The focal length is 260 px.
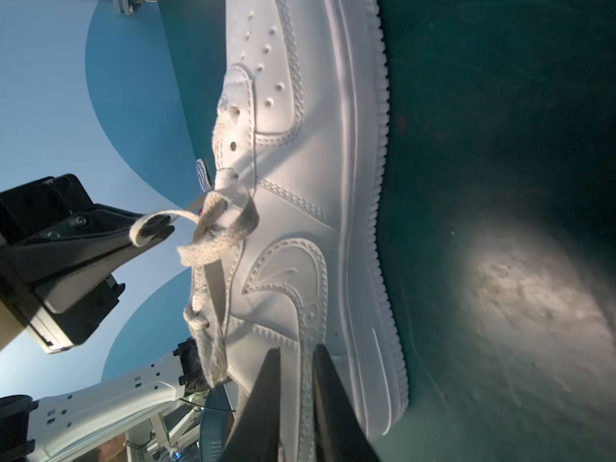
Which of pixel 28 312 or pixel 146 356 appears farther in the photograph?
pixel 146 356

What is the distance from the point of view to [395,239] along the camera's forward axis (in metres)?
0.143

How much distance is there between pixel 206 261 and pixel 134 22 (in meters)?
0.800

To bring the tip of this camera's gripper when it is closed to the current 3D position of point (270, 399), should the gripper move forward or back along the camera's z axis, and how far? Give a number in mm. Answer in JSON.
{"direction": "back", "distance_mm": 21}

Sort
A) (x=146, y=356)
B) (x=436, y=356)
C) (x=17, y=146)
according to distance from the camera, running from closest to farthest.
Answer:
(x=436, y=356)
(x=17, y=146)
(x=146, y=356)

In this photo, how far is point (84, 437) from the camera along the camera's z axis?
15.54 inches

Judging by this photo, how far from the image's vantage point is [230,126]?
0.103 m

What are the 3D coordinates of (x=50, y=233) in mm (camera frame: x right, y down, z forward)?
(-155, 1, 146)

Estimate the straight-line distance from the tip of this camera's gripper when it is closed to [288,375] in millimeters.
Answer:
25

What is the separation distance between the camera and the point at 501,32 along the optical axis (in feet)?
0.266

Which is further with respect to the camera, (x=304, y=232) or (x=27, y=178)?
(x=27, y=178)

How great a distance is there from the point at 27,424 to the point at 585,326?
575mm

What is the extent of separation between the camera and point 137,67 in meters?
0.609

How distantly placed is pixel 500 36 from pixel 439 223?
0.216 feet

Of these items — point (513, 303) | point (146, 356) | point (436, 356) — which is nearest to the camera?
point (513, 303)

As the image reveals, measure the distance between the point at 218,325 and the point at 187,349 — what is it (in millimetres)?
433

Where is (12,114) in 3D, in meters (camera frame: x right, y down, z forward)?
(-0.653, -0.238, 0.515)

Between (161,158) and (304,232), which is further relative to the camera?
(161,158)

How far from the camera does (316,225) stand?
11.3 cm

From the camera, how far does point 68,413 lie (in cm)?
37.3

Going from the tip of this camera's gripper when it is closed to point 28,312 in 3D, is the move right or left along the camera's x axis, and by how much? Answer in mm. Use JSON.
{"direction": "left", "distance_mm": 160}

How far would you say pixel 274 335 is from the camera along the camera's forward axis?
113mm

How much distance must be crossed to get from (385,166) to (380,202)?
19 mm

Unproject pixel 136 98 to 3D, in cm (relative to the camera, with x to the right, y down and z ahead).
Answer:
(-44.4, -32.2, 62.2)

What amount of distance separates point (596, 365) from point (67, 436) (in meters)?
0.560

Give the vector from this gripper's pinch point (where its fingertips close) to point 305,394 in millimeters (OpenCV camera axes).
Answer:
(6, 24, 22)

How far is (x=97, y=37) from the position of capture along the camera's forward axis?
56.1cm
